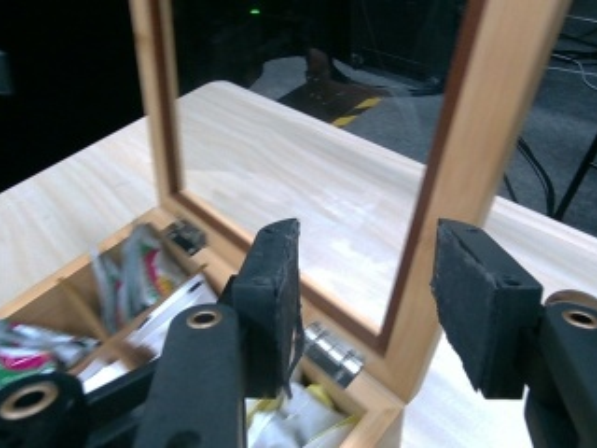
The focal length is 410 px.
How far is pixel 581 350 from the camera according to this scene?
5.5 cm

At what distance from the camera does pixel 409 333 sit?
0.172 meters

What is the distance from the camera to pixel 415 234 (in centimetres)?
15.2

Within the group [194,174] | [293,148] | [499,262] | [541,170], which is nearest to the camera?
[499,262]

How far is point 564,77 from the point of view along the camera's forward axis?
1.591m

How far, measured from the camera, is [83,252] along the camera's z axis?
1.326ft

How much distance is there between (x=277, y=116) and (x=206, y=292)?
12.4 cm

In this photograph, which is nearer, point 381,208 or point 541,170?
point 381,208

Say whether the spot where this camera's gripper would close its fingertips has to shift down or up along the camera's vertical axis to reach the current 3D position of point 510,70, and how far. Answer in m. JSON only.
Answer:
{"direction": "up", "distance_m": 0.050}

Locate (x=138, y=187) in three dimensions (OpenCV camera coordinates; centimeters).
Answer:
(-17.4, -4.0, 46.2)

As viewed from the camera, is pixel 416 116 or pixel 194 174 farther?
pixel 194 174

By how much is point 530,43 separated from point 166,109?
220 millimetres

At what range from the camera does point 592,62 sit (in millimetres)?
1639

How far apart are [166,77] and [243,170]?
0.078m

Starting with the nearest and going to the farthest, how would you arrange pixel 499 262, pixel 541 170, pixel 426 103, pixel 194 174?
pixel 499 262 → pixel 426 103 → pixel 194 174 → pixel 541 170

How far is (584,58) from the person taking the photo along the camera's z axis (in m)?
1.662

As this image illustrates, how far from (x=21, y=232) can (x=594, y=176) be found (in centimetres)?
144.0

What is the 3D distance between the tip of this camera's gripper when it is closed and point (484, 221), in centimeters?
5.3

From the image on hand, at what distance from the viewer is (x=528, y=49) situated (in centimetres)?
10.3

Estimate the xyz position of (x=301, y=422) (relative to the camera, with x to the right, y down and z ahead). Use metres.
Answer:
(0.002, 0.104, 0.213)

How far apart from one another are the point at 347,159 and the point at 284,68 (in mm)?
53

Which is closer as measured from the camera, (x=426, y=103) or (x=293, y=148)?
(x=426, y=103)

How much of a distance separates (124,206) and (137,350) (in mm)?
237

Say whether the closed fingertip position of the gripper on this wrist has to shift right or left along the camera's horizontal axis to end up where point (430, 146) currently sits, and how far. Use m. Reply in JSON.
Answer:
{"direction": "right", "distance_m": 0.030}

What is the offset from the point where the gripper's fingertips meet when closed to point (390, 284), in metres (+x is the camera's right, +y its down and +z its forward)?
(0.025, 0.022, 0.073)

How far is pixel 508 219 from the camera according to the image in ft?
1.148

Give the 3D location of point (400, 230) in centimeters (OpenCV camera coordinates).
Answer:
(4.4, 0.3, 17.2)
